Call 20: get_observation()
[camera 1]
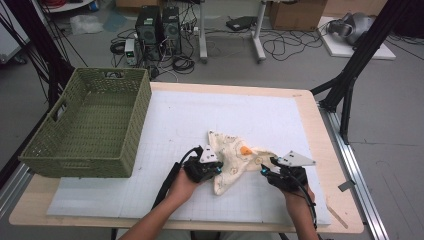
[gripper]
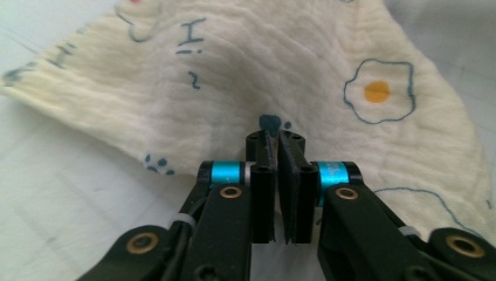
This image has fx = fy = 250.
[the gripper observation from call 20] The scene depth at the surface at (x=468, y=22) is 0.18 metres.
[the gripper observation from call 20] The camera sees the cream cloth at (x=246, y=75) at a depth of 0.11 metres.
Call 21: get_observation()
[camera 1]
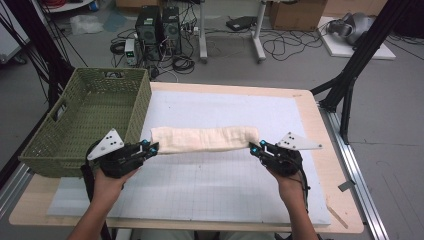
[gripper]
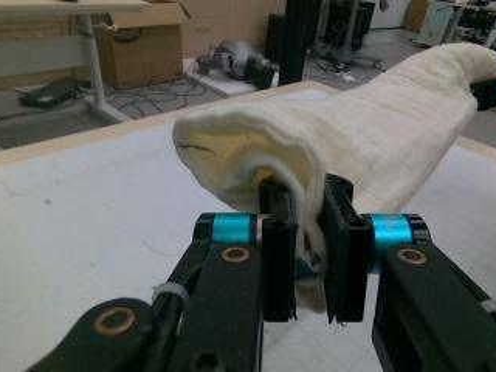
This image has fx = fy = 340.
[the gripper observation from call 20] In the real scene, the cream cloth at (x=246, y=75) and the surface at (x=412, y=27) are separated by 0.15 metres, point to point.
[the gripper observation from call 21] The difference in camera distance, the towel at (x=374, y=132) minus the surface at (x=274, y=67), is -2.40 metres.
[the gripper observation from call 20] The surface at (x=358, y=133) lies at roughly 0.11 metres from the camera.
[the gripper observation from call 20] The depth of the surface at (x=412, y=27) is 0.18 metres.
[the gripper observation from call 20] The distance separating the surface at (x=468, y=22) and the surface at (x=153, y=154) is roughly 0.23 metres.
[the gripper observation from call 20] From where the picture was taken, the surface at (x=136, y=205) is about 0.11 metres away.
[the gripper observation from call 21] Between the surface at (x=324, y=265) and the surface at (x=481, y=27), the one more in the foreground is the surface at (x=324, y=265).
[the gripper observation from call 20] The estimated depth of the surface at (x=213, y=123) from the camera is 0.11 metres.
